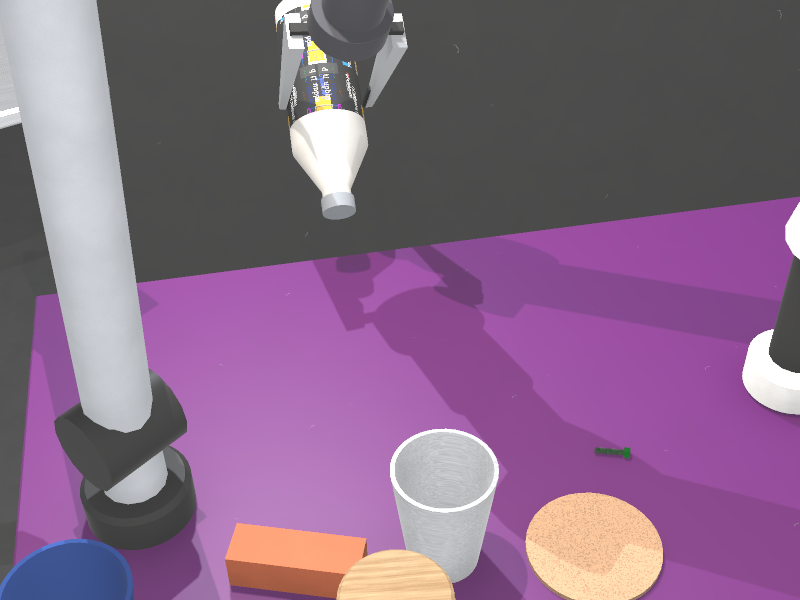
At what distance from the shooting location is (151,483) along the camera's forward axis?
80.3 centimetres

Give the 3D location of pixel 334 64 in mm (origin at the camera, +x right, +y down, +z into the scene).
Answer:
(-59, -213, 1022)

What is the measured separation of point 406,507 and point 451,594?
0.381ft

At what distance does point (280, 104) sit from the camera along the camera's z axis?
1.016m

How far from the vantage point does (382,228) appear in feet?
4.673

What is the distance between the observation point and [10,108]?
6.009 ft

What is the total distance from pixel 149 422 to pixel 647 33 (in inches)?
32.00

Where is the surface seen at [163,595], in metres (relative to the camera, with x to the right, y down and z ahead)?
(-0.165, 0.206, 0.789)

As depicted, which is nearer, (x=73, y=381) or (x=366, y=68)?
(x=73, y=381)

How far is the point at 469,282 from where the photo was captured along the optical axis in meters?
1.041

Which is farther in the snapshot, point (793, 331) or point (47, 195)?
point (793, 331)

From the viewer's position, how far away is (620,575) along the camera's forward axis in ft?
2.594

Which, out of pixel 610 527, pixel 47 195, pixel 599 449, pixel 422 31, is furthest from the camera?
pixel 422 31

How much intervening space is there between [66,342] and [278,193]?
1.419 feet

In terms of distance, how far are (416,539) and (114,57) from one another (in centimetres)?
69.1

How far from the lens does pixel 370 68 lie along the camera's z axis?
127.5 centimetres

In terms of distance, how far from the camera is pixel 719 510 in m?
0.837

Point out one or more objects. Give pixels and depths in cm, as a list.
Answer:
- block (291, 559): 77.4 cm
- cup (445, 484): 80.3 cm
